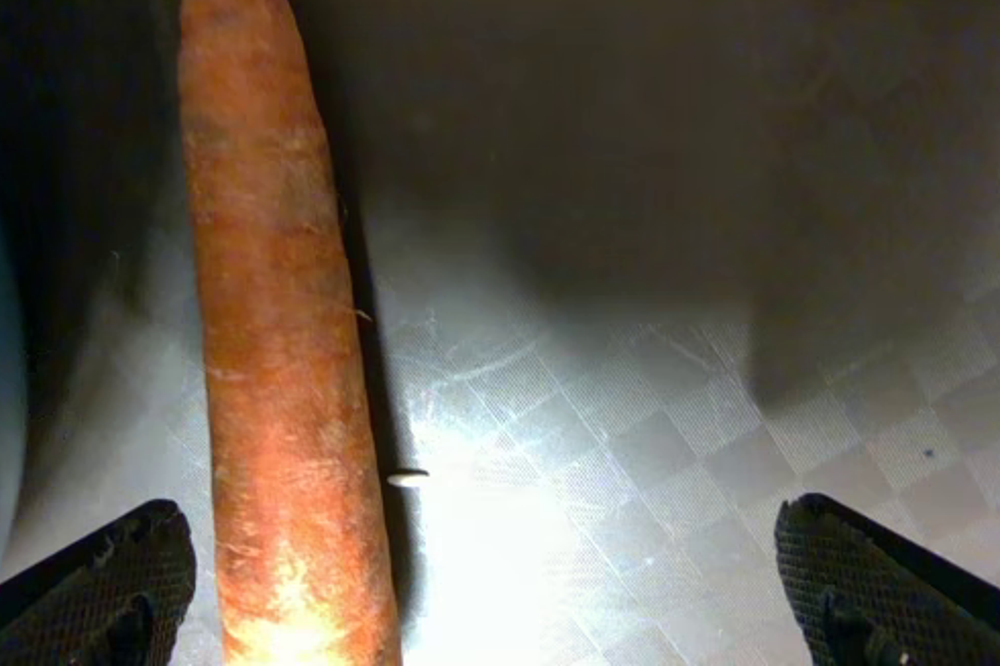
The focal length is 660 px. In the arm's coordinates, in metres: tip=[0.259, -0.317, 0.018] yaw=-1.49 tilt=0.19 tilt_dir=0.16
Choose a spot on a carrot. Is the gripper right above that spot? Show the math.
Carrot: at (308, 612)
Where the gripper would land: (476, 454)
Gap right in the picture ≈ -0.024 m
Gap up in the picture ≈ -0.013 m
Picture right, in the arm's axes = (cos(yaw), sin(yaw)) = (cos(-1.49), sin(-1.49)) = (0.081, -0.997)
Picture up, in the arm's axes = (-sin(yaw), cos(yaw)) = (0.997, 0.081)
Move = gap right × picture right + gap up × picture up = -0.024 × (0.081, -0.997) + (-0.013) × (0.997, 0.081) = (-0.015, 0.023) m
Target = tip + move = (0.259, -0.317) + (-0.015, 0.023) = (0.244, -0.294) m
Distance to move = √((-0.015)² + 0.023²) = 0.027 m
Lined up (within 0.02 m)? 0.027 ≥ 0.02, so no
